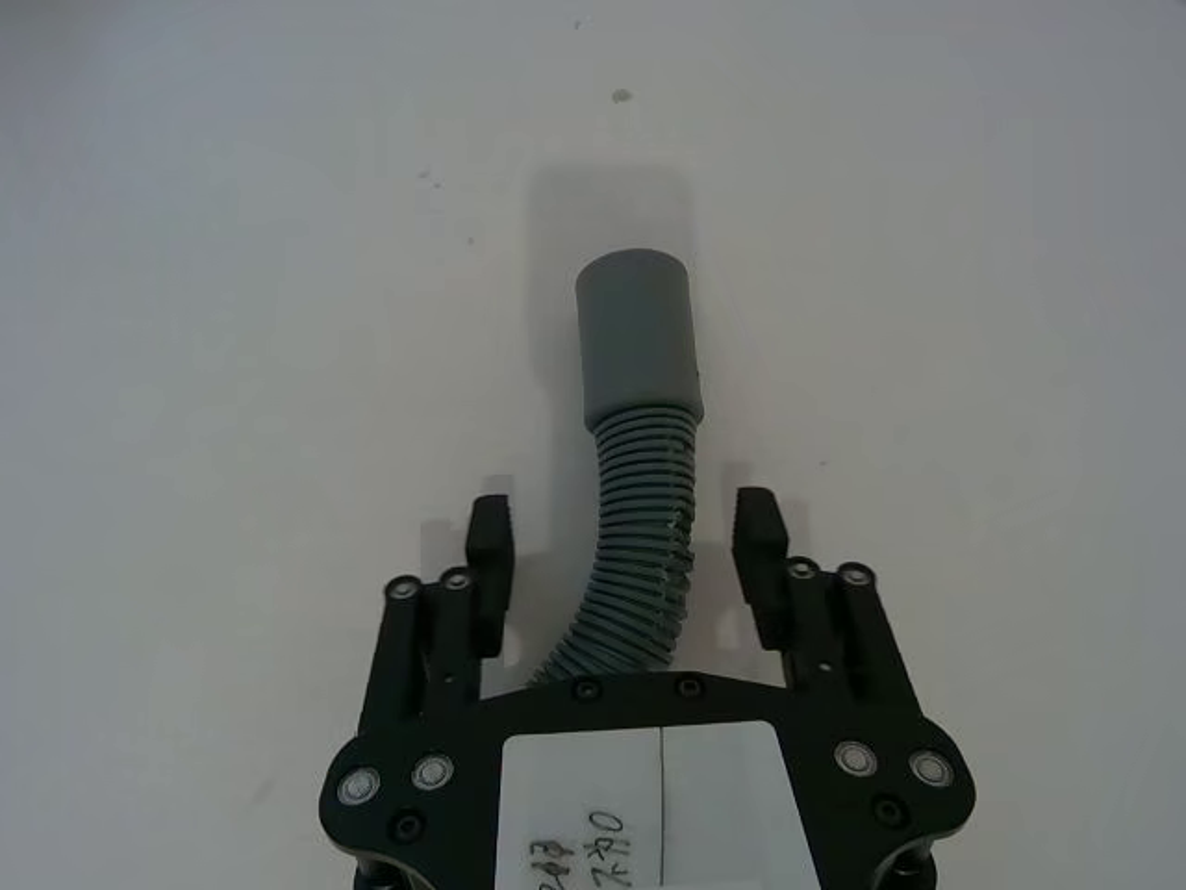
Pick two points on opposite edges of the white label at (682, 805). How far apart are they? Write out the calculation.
Real span ≈ 4.0 cm
Edge pixels: (501, 805), (795, 805)
Span in pixels = 795 - 501 = 294 px
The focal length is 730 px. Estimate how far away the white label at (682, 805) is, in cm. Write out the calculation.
Depth = focal length × real span / span in pixels = 730 × 4.0 / 294 = 9.9 cm
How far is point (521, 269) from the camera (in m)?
0.189
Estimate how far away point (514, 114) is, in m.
0.199
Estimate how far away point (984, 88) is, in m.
0.208
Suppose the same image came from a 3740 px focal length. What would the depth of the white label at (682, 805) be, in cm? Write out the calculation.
Depth = focal length × real span / span in pixels = 3740 × 4.0 / 294 = 50.9 cm
